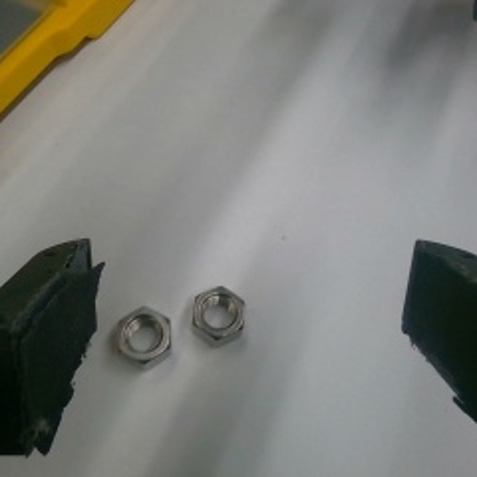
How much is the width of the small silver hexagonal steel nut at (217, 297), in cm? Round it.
About 2cm.
